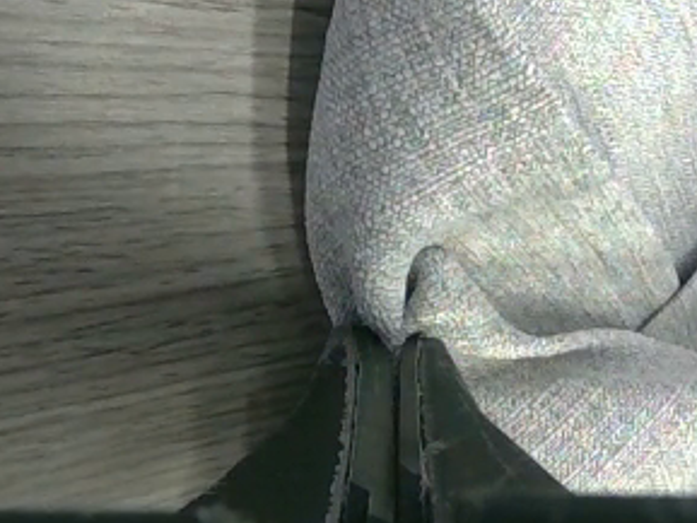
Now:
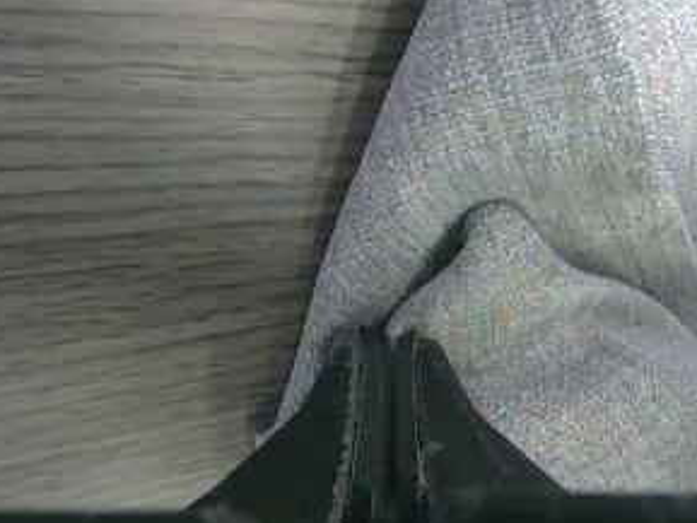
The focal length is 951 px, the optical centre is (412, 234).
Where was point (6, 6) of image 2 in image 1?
out of view
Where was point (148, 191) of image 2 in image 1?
[136, 127]
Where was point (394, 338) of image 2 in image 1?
on the gripper
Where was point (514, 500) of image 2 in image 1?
on the gripper
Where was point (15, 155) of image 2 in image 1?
out of view
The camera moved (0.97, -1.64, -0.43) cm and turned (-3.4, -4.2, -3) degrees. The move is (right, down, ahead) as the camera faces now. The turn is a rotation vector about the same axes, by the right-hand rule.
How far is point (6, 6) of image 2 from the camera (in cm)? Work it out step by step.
In image 1: out of view, so can't triangulate
Depth ≈ 10.5 cm
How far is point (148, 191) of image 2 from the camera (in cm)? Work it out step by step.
In image 1: (136, 127)
Lens distortion: small
Without the rotation = (136, 127) rotated by (3.4, 4.2, 3) degrees = (215, 59)
Parallax in y = 59 - 191 = -132 px
Pixels from centre = 59 - 234 = -175 px
Depth = (focal length · move down - pixels from centre · move ahead) / parallax = (951 · (-1.64) - (-175) · (-0.43)) / (-132) = (-1559.64 - 75.25) / (-132) = -1634.89 / (-132) = 12.4 cm
